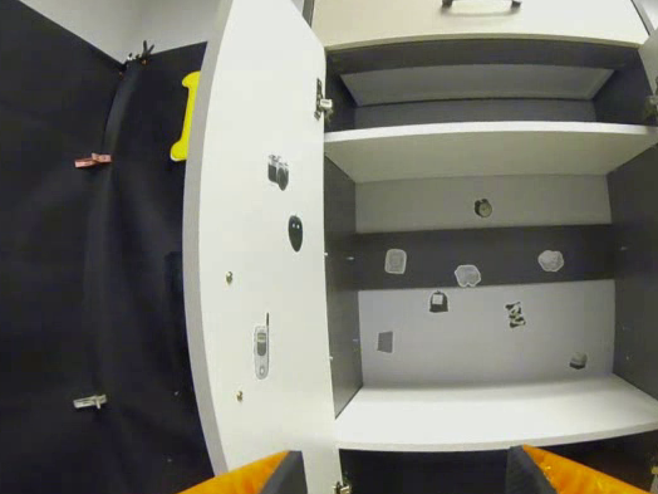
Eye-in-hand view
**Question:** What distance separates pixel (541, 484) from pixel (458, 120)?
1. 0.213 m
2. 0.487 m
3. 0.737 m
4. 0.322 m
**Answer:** 3.

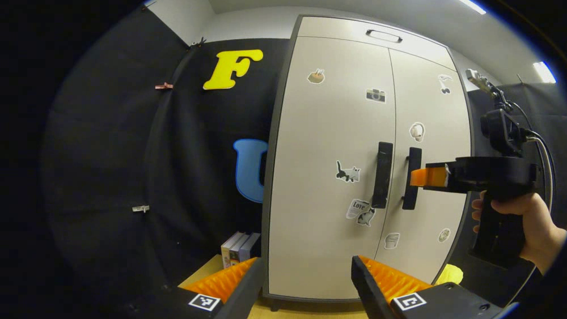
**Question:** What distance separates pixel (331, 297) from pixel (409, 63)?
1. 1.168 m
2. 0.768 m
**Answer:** 2.

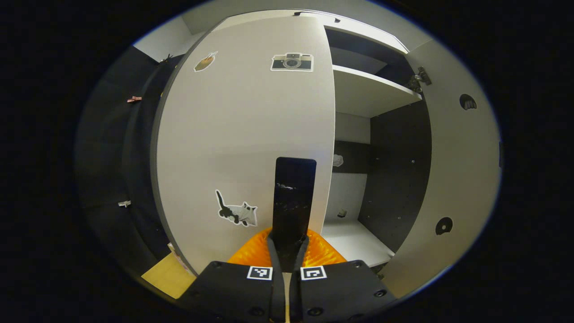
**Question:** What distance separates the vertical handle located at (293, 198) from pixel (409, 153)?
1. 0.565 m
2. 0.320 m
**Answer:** 2.

